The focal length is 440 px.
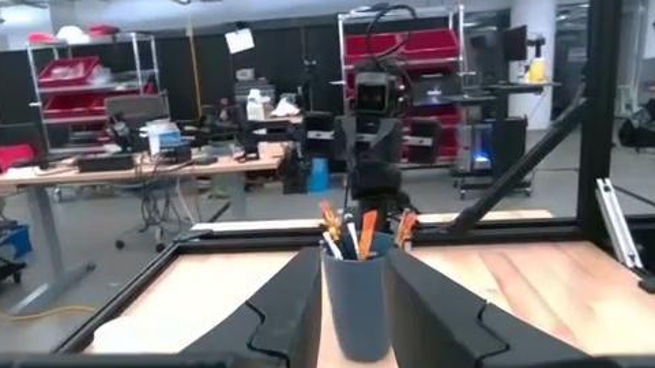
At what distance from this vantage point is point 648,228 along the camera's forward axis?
0.759 metres

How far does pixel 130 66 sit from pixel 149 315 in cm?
514.7

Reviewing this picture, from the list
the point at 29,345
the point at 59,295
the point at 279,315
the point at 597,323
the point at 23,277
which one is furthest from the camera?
the point at 23,277

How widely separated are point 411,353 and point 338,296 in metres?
0.371

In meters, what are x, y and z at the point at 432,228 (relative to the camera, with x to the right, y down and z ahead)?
(0.196, 0.084, 0.834)

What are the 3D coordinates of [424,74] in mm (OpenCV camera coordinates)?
(1034, -1178, 4808)

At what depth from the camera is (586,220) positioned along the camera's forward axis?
2.534 ft

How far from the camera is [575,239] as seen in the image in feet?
2.570

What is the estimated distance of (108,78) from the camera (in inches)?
196.75

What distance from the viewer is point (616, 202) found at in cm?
72.7

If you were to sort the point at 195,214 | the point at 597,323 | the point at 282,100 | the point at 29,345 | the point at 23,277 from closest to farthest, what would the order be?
1. the point at 597,323
2. the point at 29,345
3. the point at 23,277
4. the point at 195,214
5. the point at 282,100

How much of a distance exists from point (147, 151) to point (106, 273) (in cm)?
102.5

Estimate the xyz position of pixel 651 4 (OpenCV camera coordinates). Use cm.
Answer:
(348.4, -192.7, 486.0)

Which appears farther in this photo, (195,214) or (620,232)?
(195,214)

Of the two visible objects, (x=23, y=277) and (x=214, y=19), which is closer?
(x=23, y=277)

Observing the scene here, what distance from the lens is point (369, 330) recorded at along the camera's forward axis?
457 mm

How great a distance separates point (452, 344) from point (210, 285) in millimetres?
678

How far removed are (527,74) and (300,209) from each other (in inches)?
102.76

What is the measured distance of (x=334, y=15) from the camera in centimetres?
514.3

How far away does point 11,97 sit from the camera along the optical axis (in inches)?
197.32

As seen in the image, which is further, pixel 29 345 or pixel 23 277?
pixel 23 277

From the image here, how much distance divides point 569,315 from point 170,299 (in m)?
0.548

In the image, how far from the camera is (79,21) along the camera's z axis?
16.456ft
